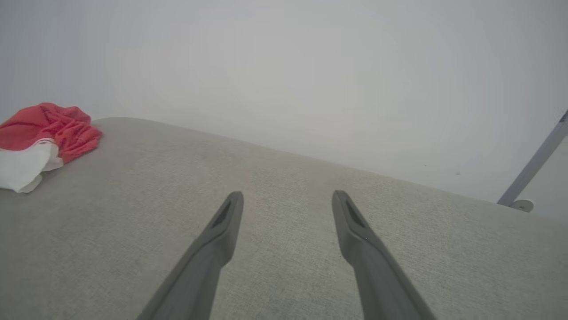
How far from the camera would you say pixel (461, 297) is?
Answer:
7.7 in
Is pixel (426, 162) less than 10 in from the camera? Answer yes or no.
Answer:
No
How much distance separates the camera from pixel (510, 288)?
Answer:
8.0 in
